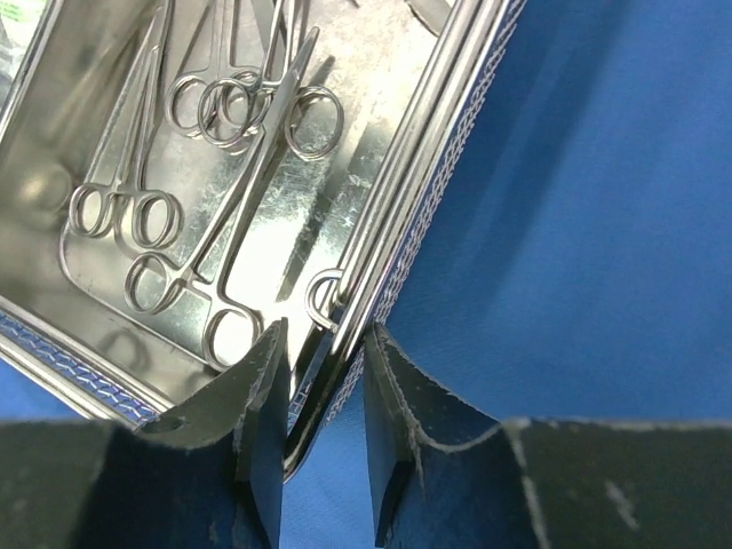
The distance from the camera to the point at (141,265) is 0.197 m.
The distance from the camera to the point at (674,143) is 0.180 m.
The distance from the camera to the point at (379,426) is 0.095 m.
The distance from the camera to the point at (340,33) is 0.187 m.
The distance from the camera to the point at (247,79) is 0.196 m.
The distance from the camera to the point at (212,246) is 0.195 m.
